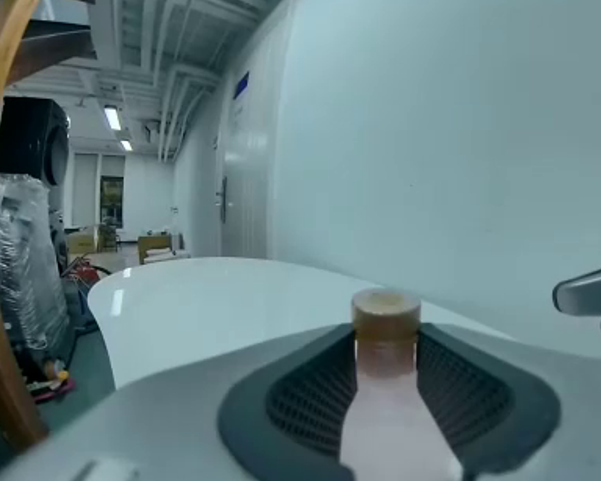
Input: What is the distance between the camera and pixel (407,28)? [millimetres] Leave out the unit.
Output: 415
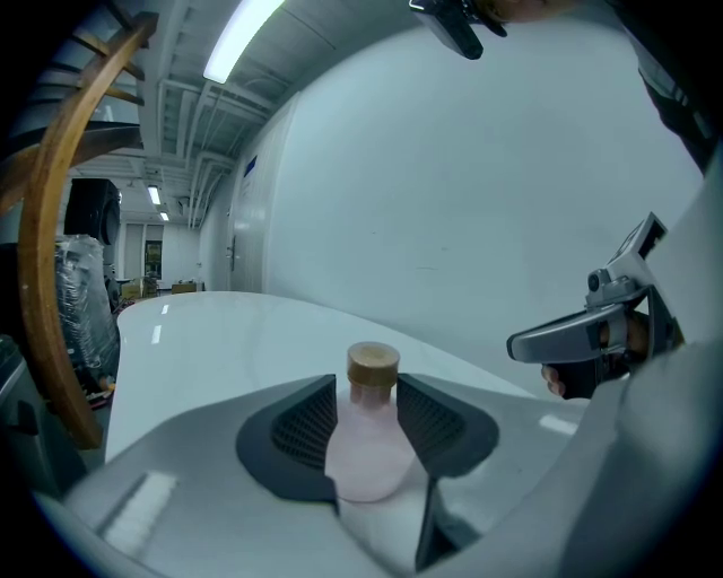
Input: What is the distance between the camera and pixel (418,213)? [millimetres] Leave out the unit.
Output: 398
